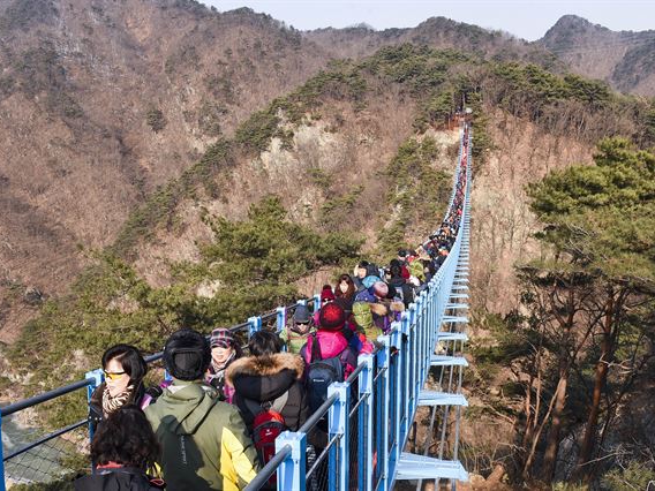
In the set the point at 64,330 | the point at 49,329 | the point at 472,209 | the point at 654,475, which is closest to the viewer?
the point at 654,475

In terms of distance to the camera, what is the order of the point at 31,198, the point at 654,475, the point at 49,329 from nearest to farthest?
1. the point at 654,475
2. the point at 49,329
3. the point at 31,198

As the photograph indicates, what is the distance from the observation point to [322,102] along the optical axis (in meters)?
43.5

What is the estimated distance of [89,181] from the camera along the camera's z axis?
6434cm

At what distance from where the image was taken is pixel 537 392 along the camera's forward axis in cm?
1330

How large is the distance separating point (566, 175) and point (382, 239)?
14.8m

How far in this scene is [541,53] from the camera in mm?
64903

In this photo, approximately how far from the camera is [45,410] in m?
13.9

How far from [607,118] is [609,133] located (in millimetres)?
991

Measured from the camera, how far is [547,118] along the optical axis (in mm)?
35791

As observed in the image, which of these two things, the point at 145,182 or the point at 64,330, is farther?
the point at 145,182

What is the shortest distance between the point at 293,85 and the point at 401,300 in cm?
7059

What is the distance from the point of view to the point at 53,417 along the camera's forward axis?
11976 mm

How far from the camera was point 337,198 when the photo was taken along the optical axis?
37.6 m

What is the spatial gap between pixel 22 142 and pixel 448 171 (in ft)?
170

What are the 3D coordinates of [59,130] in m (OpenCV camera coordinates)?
(-29.84, -12.78, 69.63)

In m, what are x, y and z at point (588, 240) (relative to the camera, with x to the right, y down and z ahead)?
(4.37, -0.09, 10.24)

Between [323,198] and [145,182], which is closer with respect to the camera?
[323,198]

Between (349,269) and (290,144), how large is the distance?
25.9 metres

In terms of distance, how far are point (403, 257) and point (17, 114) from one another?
7174 cm

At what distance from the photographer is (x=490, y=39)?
7789cm

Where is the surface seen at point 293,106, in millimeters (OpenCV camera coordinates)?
(-2342, -9608, 42820)
